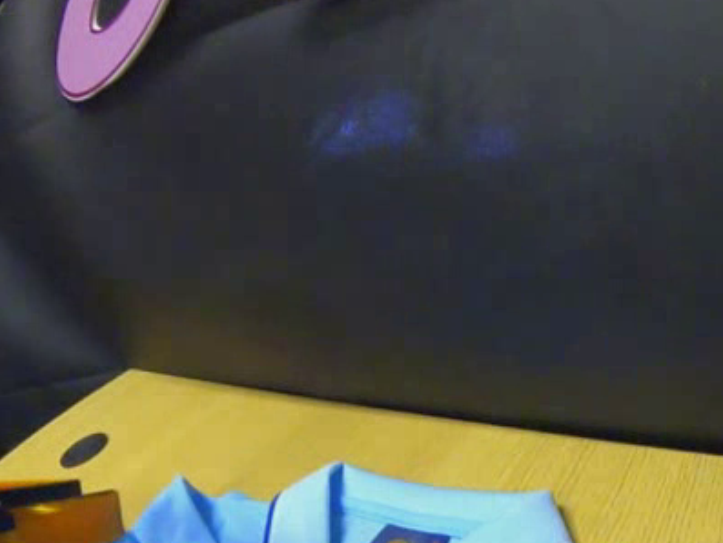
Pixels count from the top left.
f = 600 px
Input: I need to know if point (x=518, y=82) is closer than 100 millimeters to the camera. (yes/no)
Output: No.
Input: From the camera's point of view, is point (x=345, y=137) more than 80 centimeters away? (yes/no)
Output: No.
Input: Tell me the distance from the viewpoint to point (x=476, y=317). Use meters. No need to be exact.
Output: 0.33 meters.
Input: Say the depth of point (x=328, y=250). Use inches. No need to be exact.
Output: 15 inches.
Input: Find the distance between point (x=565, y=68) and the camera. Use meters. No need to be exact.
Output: 0.26 meters.
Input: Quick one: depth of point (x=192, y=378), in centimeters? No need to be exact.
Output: 53 centimeters.
